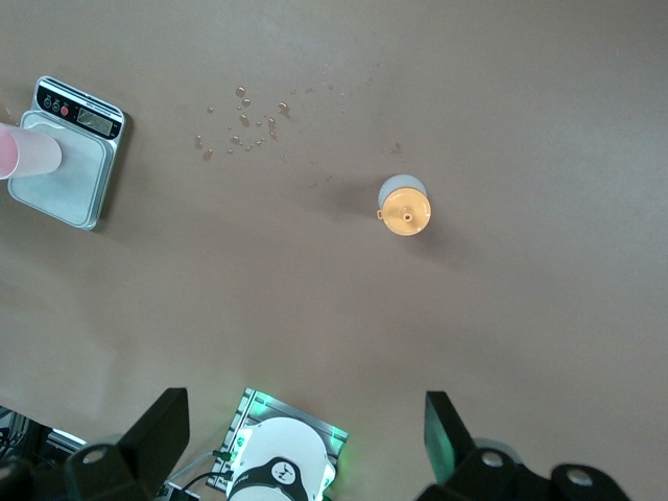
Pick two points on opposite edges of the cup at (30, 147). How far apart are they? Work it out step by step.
True size ≈ 6.0 cm
Edges: (30, 130), (30, 174)
Size in the image = 174 − 130 = 44 px
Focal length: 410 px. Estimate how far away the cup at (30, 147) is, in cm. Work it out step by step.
Depth = focal length × true size / size in the image = 410 × 6.0 / 44 = 55.9 cm
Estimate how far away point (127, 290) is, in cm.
68.8
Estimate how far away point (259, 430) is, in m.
0.69
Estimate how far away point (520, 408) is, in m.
0.65
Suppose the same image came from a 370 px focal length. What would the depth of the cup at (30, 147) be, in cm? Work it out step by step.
Depth = focal length × true size / size in the image = 370 × 6.0 / 44 = 50.5 cm
